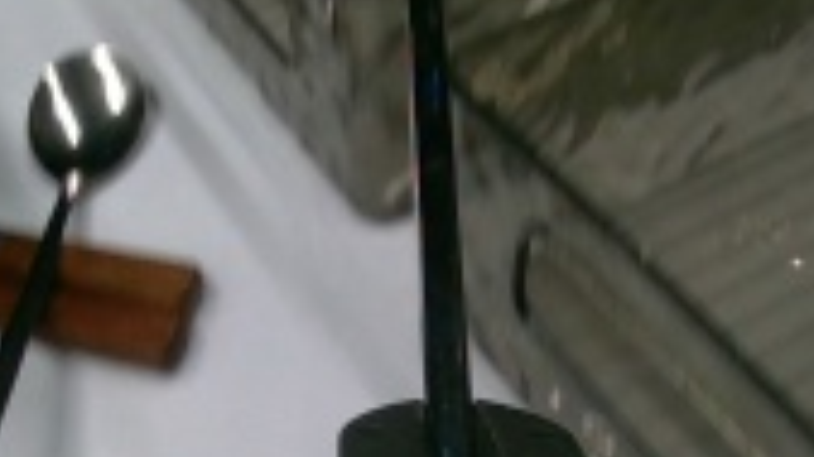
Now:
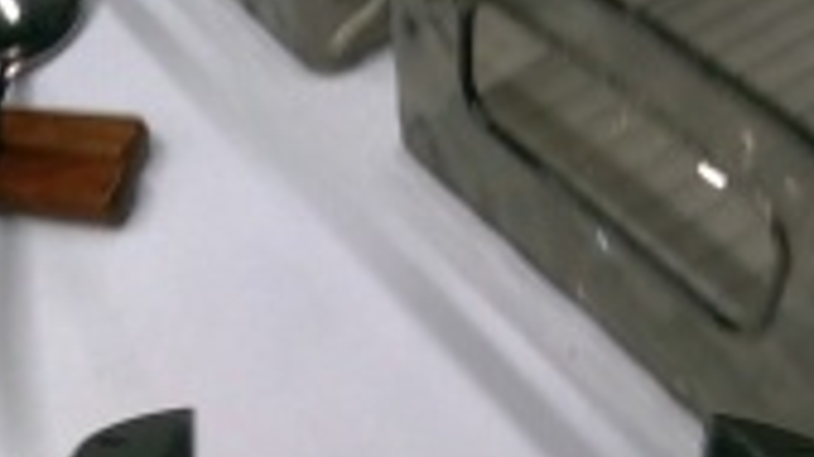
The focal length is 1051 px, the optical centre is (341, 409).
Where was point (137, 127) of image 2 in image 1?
[193, 274]
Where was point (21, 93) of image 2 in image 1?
[80, 222]
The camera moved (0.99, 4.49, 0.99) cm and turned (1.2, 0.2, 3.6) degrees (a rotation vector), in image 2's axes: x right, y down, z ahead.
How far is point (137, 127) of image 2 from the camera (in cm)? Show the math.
In image 1: (193, 274)
Lens distortion: small
With the camera's turn undone = (193, 274) rotated by (-1.2, -0.2, -3.6) degrees = (182, 306)
Parallax in y = 306 − 127 = 179 px
Pixels from centre = 306 − 409 = -103 px
Depth = (focal length × move down − pixels from centre × move ahead) / parallax = (1051 × 4.49 − (-103) × 0.99) / 179 = (4718.99 − (-101.97)) / 179 = 4820.96 / 179 = 26.9 cm
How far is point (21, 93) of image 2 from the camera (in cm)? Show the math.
In image 1: (80, 222)
Lens distortion: small
With the camera's turn undone = (80, 222) rotated by (-1.2, -0.2, -3.6) degrees = (66, 261)
Parallax in y = 261 − 93 = 168 px
Pixels from centre = 261 − 409 = -148 px
Depth = (focal length × move down − pixels from centre × move ahead) / parallax = (1051 × 4.49 − (-148) × 0.99) / 168 = (4718.99 − (-146.52)) / 168 = 4865.51 / 168 = 29.0 cm
